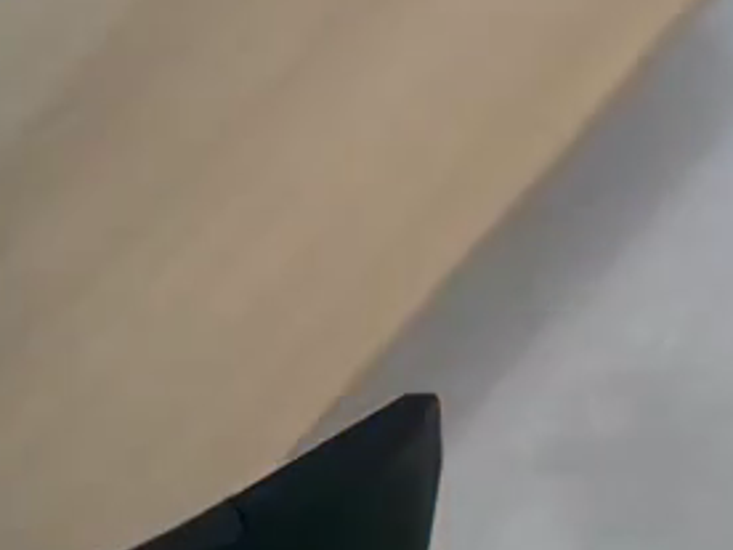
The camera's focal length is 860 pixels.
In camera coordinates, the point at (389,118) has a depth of thirty centimetres.
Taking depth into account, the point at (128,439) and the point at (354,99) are fourteen centimetres apart.
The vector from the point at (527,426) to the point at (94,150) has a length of twenty-three centimetres.
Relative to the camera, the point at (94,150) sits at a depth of thirty-three centimetres.
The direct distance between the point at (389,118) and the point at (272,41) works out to five centimetres.
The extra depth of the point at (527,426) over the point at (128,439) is ten centimetres.
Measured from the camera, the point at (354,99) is thirty-one centimetres away.
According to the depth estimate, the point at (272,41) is thirty-two centimetres from the camera.
